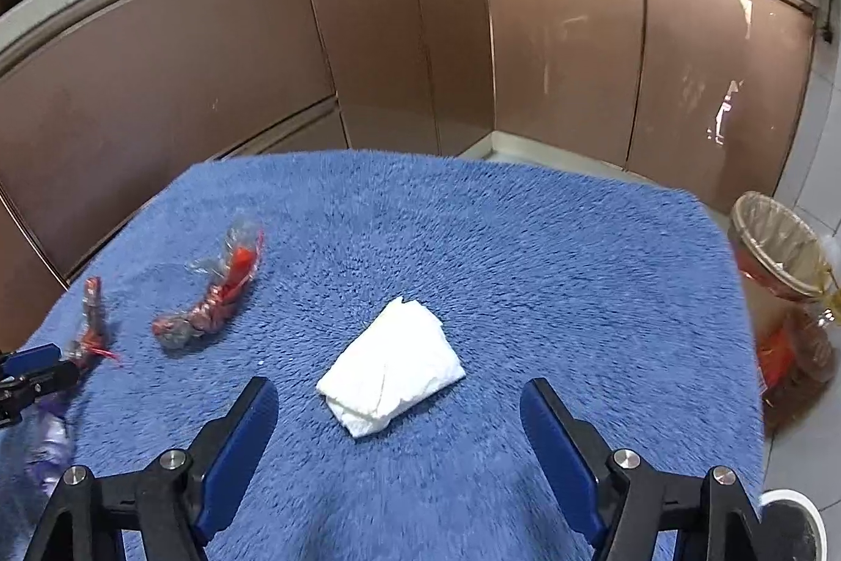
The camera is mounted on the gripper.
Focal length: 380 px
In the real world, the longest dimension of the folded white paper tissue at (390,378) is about 7 centimetres.
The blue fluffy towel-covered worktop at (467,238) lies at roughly 25 centimetres from the camera.
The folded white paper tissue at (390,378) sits 17 centimetres from the camera.
